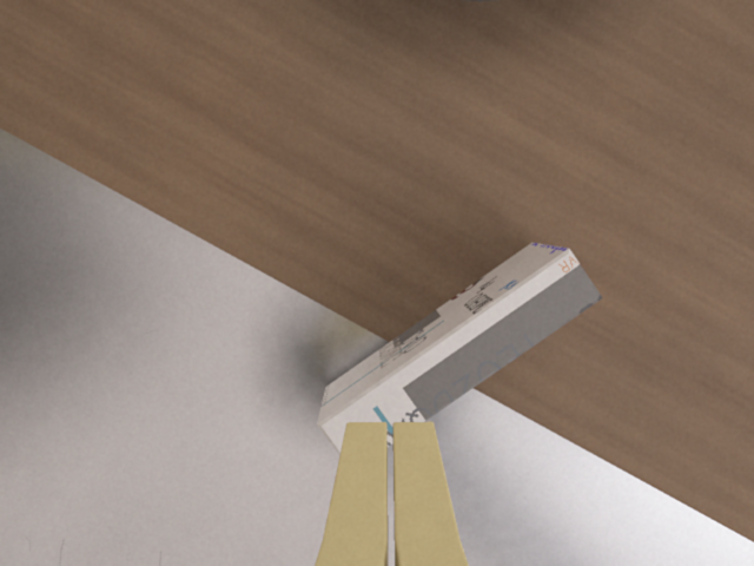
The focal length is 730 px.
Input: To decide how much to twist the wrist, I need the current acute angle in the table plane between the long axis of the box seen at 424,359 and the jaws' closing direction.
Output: 35°
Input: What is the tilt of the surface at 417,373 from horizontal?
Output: 0°
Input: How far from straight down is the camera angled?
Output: 5°
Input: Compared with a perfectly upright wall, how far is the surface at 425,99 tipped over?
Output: 90°
